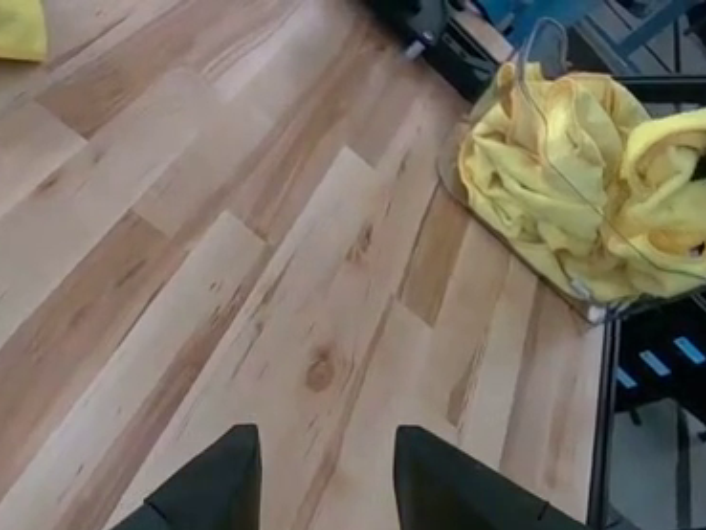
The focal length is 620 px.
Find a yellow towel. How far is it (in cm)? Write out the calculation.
Pixel: (576, 169)
Edges: (575, 295), (619, 85)
Size in pixels = √((619 - 575)² + (295 - 85)²) = 215 px
True size ≈ 18.5 cm
Depth = focal length × true size / size in pixels = 620 × 18.5 / 215 = 53.3 cm
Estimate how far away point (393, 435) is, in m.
0.41
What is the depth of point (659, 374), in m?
0.79
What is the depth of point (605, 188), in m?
0.50
